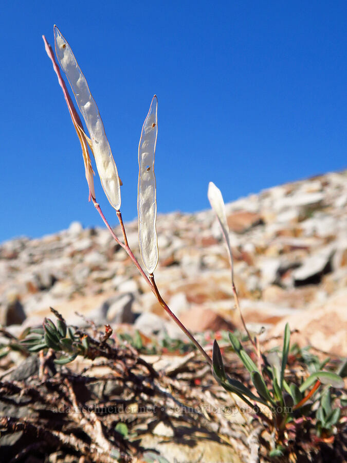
The physical length of the flat papery seed pod @ (89, 120) comes to roughly 3.1 cm.
The green leaf @ (285, 353) and the flat papery seed pod @ (89, 120) sit about 6.3 cm from each other.
